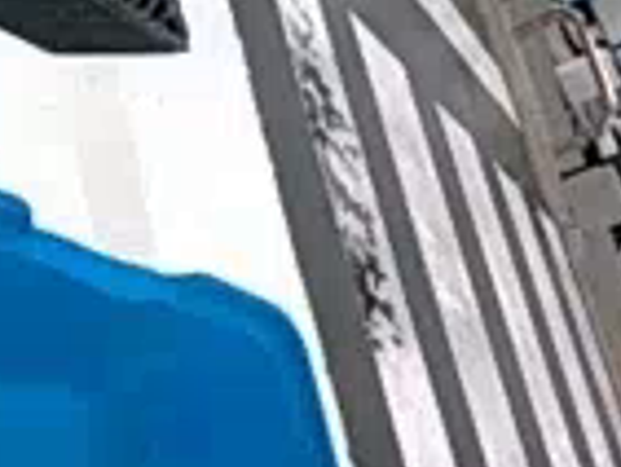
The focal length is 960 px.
distance camera the surface at (517,270)
Report lengths in meters.
4.96 metres
distance camera the surface at (345,288)
Report lengths in meters.
2.82 metres
distance camera the surface at (90,416)
Report lengths in meters.
0.43 metres
distance camera the surface at (24,248)
Report lengths in meters.
0.33 metres
